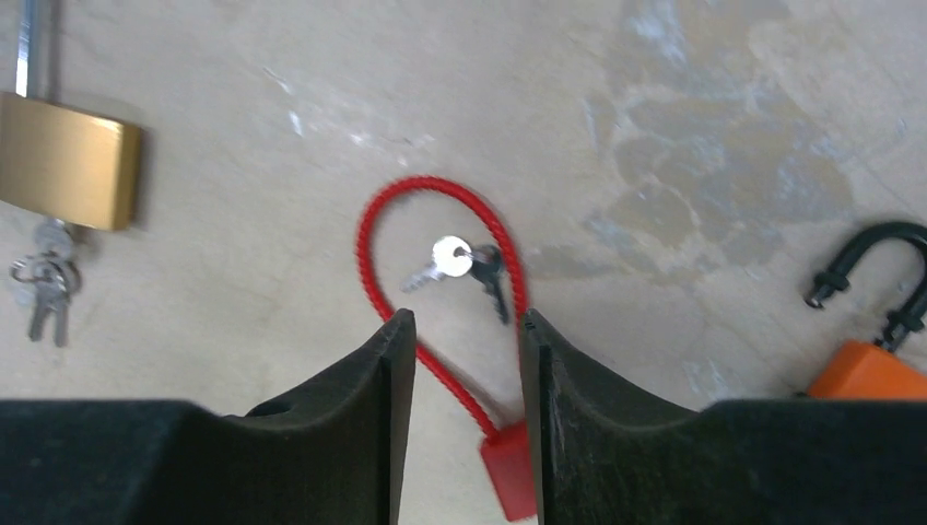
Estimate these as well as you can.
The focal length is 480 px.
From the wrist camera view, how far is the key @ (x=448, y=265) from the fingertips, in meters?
0.041
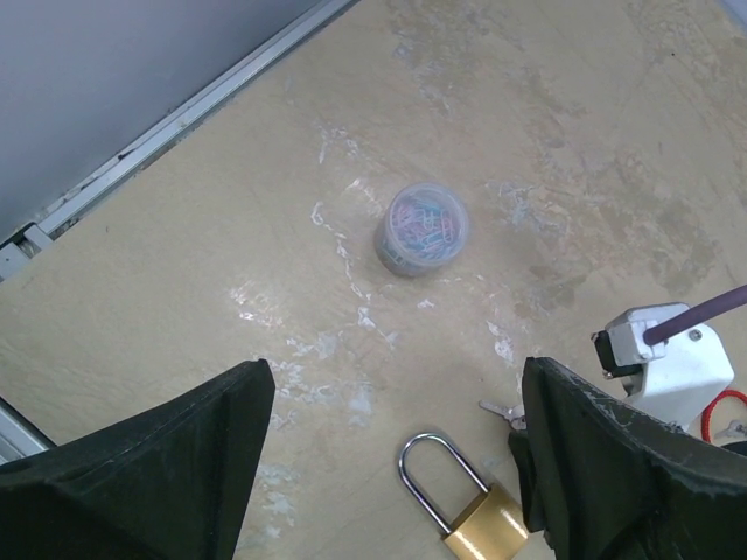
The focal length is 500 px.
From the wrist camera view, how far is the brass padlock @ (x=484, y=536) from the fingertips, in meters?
0.269
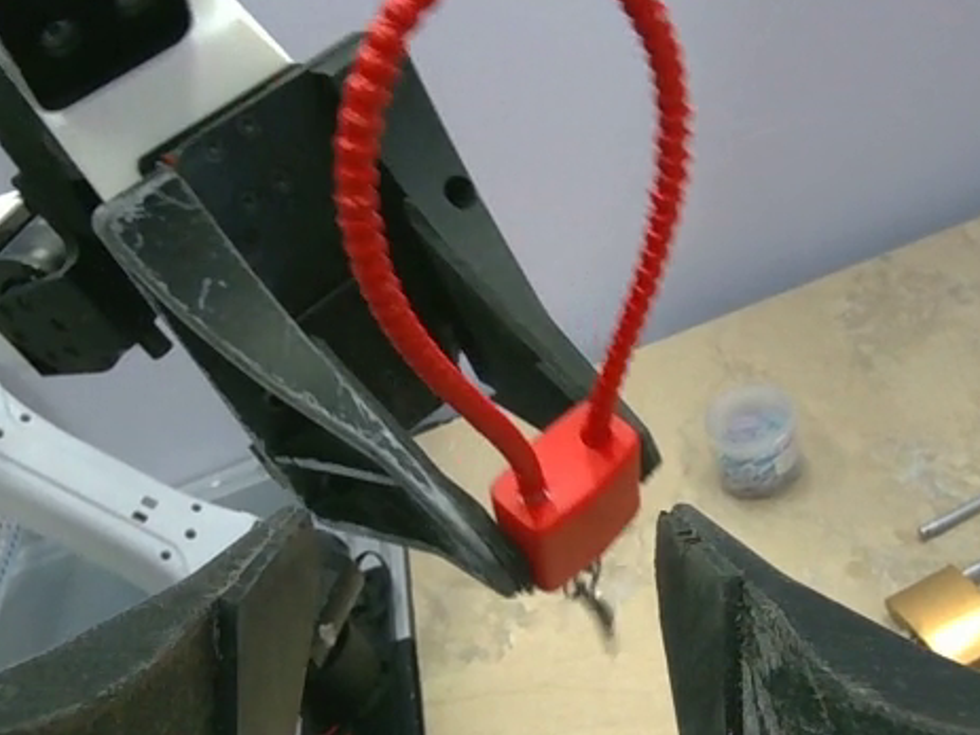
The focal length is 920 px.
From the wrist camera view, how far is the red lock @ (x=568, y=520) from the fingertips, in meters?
0.044
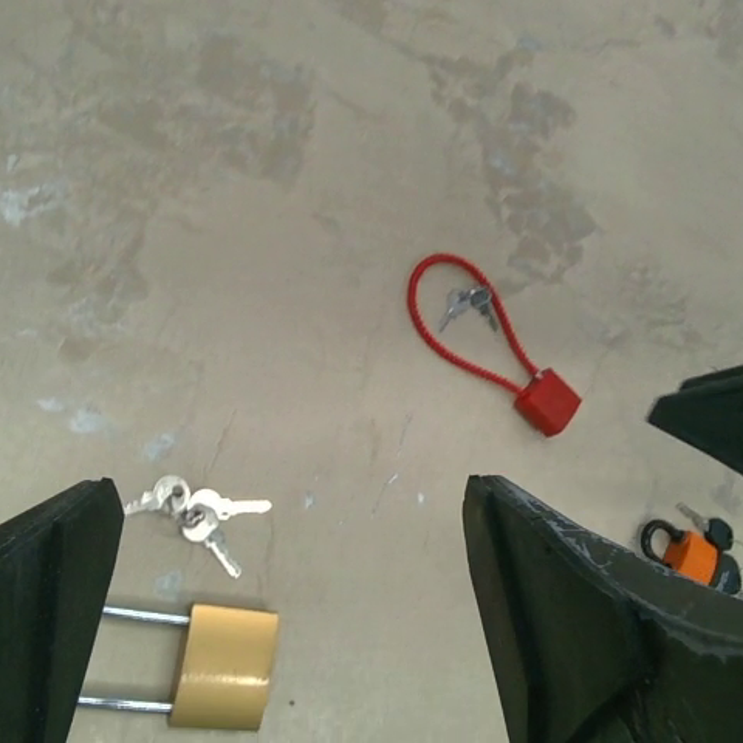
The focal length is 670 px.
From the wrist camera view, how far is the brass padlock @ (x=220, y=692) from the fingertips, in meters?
0.212
